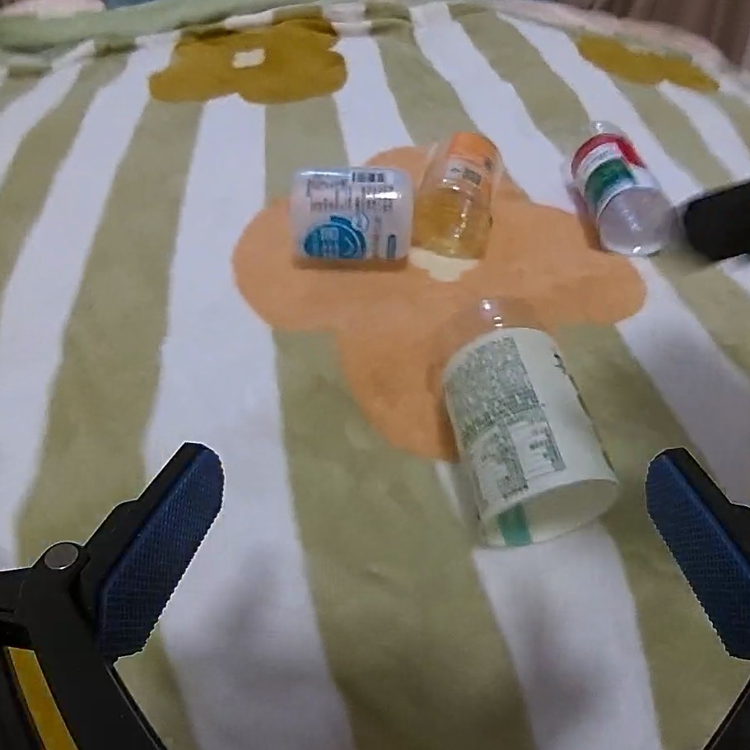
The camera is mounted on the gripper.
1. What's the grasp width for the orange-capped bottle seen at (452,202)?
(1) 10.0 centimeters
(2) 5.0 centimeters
2
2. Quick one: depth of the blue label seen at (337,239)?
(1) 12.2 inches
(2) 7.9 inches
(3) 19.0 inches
1
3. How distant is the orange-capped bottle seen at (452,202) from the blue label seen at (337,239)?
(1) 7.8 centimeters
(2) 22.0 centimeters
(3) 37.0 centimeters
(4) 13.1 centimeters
1
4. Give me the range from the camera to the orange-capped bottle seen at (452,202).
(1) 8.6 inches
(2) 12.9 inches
2
